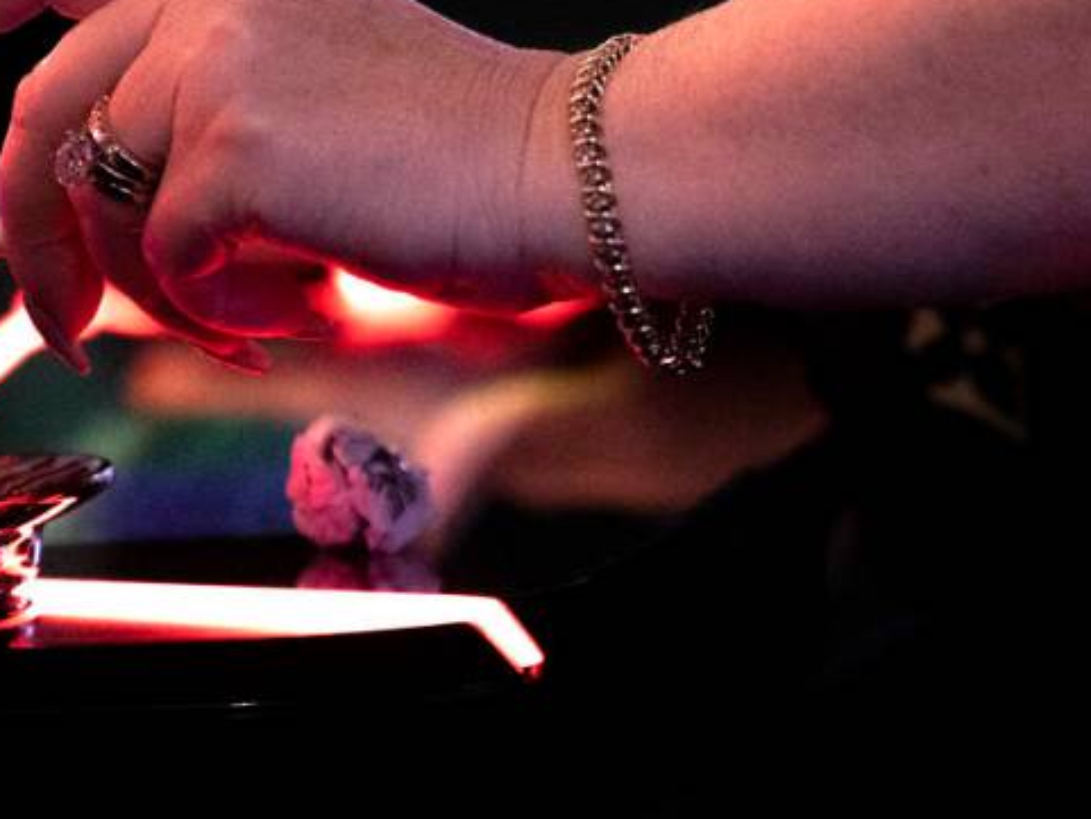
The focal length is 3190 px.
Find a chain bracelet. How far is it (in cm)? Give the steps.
Pixel: (611, 237)
Edge pixels: (584, 60), (665, 373)
Size in pixels = sqrt((665 - 584)^2 + (373 - 60)^2) = 323 px
Physical size ≈ 6.7 cm
Depth = focal length * physical size / size in pixels = 3190 * 6.7 / 323 = 66.2 cm
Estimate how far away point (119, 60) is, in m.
0.68
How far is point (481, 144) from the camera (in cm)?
65.5
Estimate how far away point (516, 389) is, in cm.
94.6
